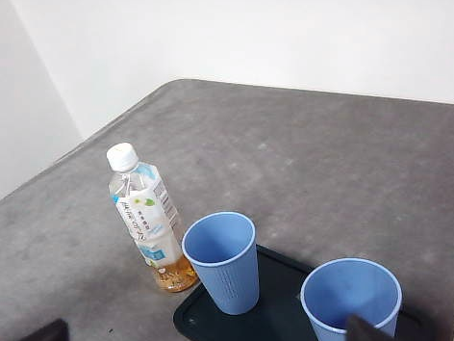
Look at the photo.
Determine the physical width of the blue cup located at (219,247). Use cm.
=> 7.0 cm
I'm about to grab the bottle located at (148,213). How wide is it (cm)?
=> 5.8 cm
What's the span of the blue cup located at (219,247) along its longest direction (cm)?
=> 11.7 cm
